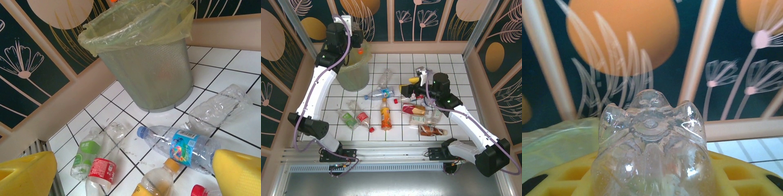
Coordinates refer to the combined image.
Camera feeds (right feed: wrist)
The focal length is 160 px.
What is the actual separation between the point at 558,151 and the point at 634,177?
313mm

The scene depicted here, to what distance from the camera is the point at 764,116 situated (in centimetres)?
61.3

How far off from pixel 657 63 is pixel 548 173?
360 millimetres

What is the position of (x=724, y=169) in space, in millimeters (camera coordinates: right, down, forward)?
(32, 31, 70)

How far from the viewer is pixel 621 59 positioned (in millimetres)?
382

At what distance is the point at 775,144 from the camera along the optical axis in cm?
66.2

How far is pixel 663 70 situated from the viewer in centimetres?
41.7

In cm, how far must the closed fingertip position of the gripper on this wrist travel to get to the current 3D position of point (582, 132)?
25.6

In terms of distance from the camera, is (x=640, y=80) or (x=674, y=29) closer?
(x=674, y=29)

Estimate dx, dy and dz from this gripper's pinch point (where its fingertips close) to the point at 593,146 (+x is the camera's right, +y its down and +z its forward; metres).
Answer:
(-0.118, 0.062, 0.231)

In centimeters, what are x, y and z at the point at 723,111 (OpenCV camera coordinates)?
(25.0, 4.3, 55.9)

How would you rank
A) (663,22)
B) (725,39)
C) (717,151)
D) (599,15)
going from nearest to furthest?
(599,15), (663,22), (725,39), (717,151)

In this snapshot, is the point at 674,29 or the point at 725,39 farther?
the point at 725,39

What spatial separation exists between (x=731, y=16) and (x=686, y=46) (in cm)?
11.5

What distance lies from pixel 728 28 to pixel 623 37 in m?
0.24

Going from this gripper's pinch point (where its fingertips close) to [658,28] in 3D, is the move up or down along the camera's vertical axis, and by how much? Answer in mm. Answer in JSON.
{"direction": "up", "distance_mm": 186}

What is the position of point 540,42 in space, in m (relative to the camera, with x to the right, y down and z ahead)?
(-0.230, -0.117, 0.331)

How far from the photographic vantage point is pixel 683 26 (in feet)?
1.16

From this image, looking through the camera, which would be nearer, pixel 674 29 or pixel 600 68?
pixel 674 29

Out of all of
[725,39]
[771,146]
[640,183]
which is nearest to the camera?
[640,183]

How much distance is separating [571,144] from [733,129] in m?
0.58

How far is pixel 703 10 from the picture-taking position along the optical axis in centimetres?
33.7

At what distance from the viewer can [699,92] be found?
1.598 feet

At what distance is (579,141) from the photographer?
31.7 cm

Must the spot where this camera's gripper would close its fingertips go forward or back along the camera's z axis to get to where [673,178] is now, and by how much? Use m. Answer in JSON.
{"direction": "back", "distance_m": 0.032}

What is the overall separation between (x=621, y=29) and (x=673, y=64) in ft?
0.49

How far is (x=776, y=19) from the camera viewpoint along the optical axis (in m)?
0.37
